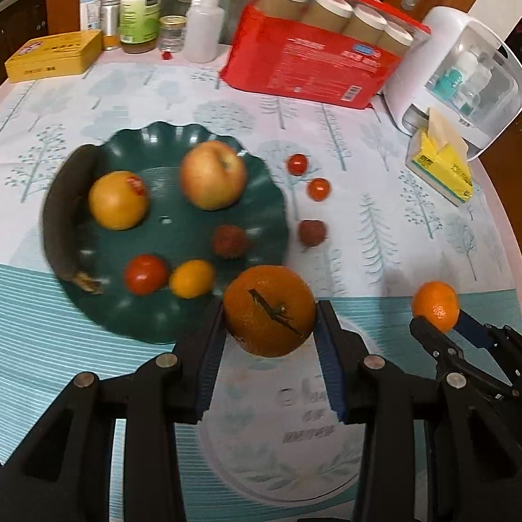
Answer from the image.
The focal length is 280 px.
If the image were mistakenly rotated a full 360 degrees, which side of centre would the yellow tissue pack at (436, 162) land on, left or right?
right

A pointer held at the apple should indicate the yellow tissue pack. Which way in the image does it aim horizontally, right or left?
right

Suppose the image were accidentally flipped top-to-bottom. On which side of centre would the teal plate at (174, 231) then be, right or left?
left

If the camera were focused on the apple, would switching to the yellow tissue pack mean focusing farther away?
yes

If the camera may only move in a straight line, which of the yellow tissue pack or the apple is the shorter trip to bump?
the apple

